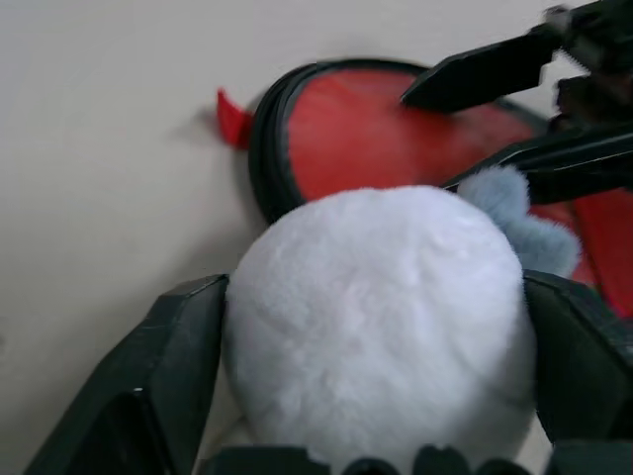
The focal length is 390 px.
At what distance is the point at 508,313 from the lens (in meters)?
0.08

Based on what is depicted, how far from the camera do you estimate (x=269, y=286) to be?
0.262 feet

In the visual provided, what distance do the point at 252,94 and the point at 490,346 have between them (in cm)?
16.0

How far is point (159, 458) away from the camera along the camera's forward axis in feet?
0.20

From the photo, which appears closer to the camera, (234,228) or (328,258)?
(328,258)

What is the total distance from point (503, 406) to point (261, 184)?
0.11m

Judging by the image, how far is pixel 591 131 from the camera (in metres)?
0.13

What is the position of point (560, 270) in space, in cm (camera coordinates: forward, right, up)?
(10.4, 6.6, -0.9)

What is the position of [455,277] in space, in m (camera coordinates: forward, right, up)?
(0.077, 0.028, -0.008)

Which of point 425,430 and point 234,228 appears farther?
point 234,228

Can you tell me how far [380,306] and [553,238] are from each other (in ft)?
0.20

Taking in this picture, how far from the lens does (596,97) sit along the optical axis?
0.539 ft

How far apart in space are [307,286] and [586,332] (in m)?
0.05

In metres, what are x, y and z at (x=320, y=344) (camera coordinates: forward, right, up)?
(0.072, 0.001, -0.020)

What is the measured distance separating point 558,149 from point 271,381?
11.7 cm

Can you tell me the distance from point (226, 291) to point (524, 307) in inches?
2.62

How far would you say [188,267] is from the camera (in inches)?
5.14

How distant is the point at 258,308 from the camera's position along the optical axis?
8.0 centimetres

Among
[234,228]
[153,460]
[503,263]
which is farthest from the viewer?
[234,228]

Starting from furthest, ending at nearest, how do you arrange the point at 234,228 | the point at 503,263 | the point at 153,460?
1. the point at 234,228
2. the point at 503,263
3. the point at 153,460

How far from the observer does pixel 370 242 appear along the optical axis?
0.08 metres

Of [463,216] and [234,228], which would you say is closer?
[463,216]

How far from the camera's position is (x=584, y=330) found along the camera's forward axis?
6.7cm
